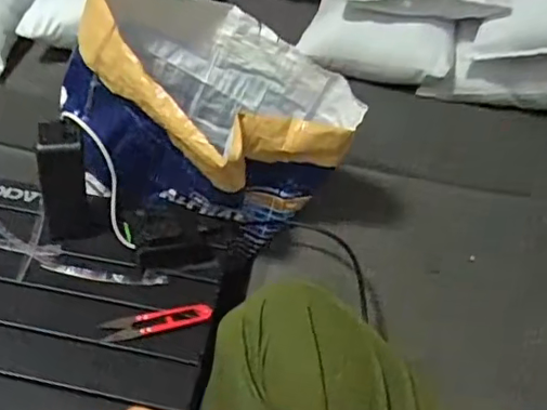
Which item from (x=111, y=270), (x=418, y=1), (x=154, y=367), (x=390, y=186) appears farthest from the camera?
(x=418, y=1)

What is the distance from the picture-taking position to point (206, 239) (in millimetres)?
741

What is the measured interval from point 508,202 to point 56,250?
2.183 feet

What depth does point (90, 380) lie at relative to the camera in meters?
0.55

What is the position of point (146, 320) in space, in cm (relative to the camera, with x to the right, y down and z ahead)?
(-13.2, 12.1, 62.7)

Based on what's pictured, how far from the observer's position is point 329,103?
789 mm

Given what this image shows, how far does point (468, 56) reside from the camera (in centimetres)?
110.4

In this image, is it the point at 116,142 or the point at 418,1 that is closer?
the point at 116,142

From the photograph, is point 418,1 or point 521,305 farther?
point 418,1

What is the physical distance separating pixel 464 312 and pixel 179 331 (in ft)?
1.27

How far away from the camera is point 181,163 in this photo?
0.74 meters

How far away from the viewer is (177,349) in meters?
0.61

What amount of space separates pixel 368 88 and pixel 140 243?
0.67m

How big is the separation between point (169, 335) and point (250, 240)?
0.20 meters

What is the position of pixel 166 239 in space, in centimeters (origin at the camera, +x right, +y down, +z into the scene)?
(-12.3, 4.0, 69.7)

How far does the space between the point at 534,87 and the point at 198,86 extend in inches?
23.61

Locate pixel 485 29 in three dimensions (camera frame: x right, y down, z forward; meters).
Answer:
(0.324, -0.269, 1.081)

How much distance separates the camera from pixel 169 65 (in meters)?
0.81

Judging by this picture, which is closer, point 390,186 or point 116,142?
point 116,142

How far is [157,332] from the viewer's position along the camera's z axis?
0.62 m

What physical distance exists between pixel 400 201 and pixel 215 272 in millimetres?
387

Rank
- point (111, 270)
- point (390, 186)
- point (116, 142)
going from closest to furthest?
1. point (111, 270)
2. point (116, 142)
3. point (390, 186)

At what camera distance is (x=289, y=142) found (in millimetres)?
736
